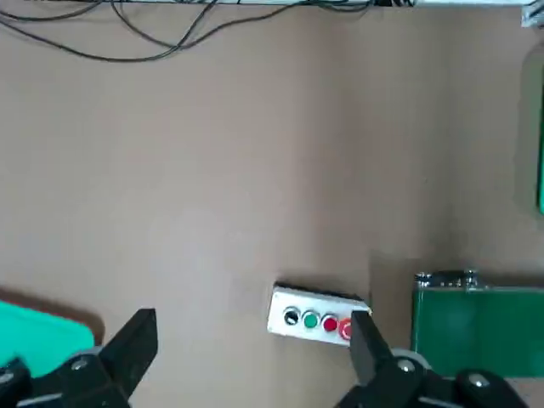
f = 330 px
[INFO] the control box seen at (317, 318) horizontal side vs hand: right
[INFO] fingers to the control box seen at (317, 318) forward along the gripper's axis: 14.9 inches
